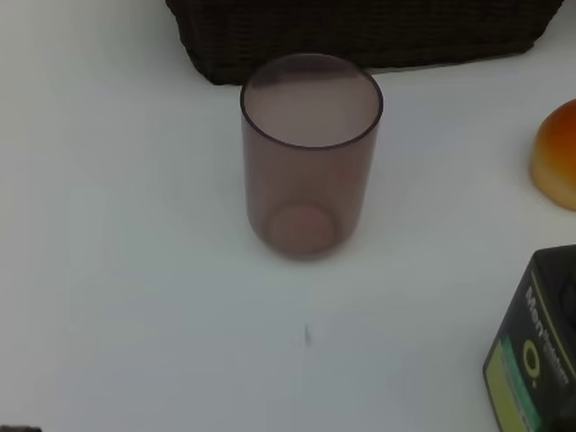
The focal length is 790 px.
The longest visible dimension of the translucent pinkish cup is 10.6 cm.
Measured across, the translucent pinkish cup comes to 6.1 cm.
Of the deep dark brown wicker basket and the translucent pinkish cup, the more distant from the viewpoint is the deep dark brown wicker basket.
